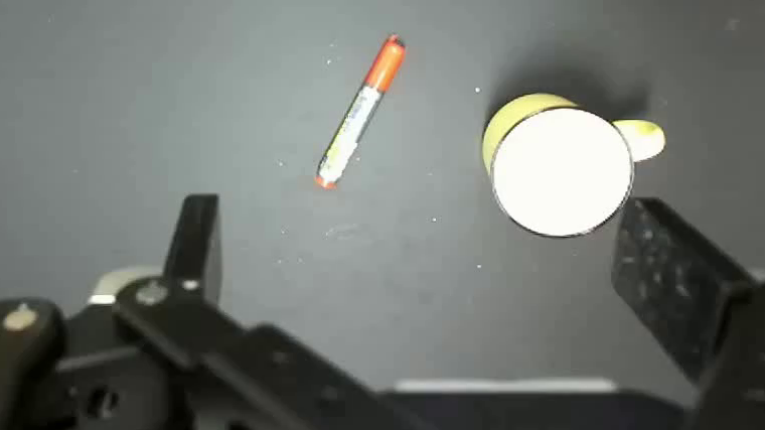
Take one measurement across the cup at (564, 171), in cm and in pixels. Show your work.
Actual size ≈ 9.1 cm
Opposite edges: (547, 235), (582, 110)
Size in the image = √((582 − 547)² + (235 − 110)²) = 130 px
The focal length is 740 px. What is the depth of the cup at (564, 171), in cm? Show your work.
Depth = focal length × actual size ÷ size in the image = 740 × 9.1 ÷ 130 = 51.8 cm
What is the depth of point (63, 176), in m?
0.657
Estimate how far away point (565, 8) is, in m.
0.577
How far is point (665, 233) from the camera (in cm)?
14.1
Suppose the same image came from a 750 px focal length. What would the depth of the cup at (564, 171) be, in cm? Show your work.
Depth = focal length × actual size ÷ size in the image = 750 × 9.1 ÷ 130 = 52.5 cm
